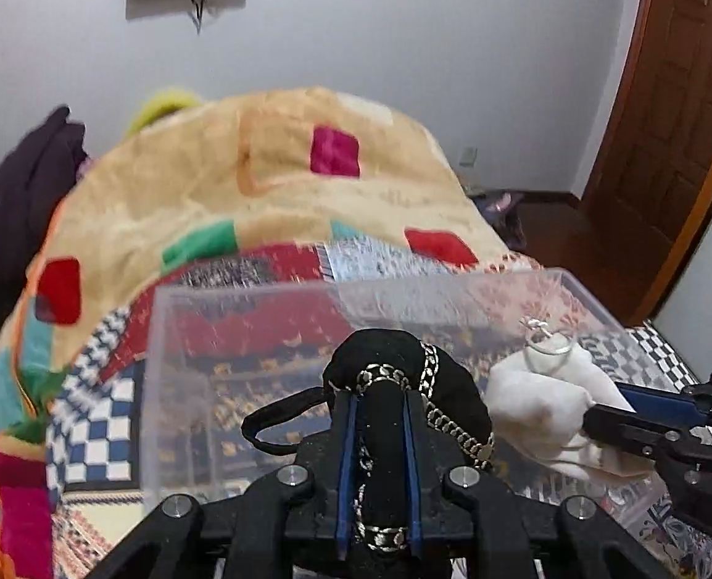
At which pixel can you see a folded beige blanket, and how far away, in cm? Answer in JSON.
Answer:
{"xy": [271, 181], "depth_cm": 54.5}

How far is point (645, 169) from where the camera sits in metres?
1.488

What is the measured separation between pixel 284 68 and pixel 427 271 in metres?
1.161

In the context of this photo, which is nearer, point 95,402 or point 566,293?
point 95,402

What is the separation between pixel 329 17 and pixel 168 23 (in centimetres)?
56.7

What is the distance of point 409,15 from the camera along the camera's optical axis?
116.7 cm

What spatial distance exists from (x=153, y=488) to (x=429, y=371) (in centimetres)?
10.3

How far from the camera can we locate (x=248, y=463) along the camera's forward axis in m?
0.179

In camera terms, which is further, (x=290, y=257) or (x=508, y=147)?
(x=508, y=147)

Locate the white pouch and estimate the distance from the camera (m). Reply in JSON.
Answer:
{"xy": [543, 397], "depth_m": 0.155}

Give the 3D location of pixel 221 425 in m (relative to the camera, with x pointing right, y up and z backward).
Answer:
(-0.076, -0.075, -0.193)

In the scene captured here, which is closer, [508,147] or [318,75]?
[318,75]

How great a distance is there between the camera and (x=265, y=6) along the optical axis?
39.89 inches

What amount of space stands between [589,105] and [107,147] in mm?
2350

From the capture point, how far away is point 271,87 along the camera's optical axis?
48.38 inches

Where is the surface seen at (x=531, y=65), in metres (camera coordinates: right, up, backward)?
(0.803, 1.077, -1.425)

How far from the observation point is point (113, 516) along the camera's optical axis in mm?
137

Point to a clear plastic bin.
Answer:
(185, 378)

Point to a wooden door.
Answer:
(685,94)

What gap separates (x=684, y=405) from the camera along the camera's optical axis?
0.408ft

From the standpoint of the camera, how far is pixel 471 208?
65.8 cm
